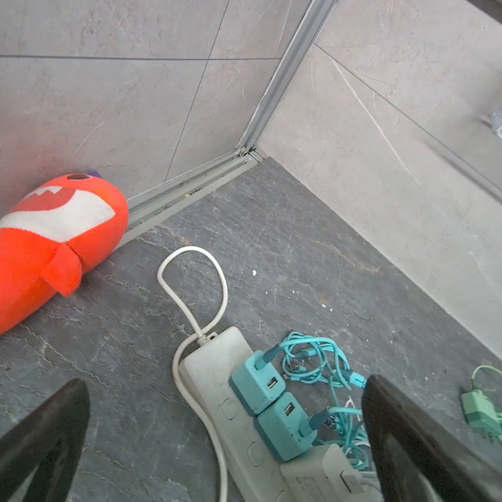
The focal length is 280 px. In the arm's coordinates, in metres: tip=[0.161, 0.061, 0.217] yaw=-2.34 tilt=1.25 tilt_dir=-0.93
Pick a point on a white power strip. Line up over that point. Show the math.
White power strip: at (208, 367)
Going straight down, the gripper lands at: (112, 472)
Gap right in the picture ~ 0.068 m
Gap up in the picture ~ 0.079 m
Picture right, in the arm's axes = (cos(yaw), sin(yaw)) = (cos(-2.34), sin(-2.34)) = (-0.696, -0.718)
Picture up, in the arm's axes = (-sin(yaw), cos(yaw)) = (0.718, -0.696)
Move = gap right * picture right + gap up * picture up = 0.068 * (-0.696, -0.718) + 0.079 * (0.718, -0.696) = (0.009, -0.104) m
Goal = tip + move = (0.161, 0.061) + (0.009, -0.104) = (0.170, -0.043) m
Distance to move = sqrt(0.009**2 + (-0.104)**2) = 0.104 m
Lined up before moving (within 0.02 m)? 0.104 >= 0.02, so no
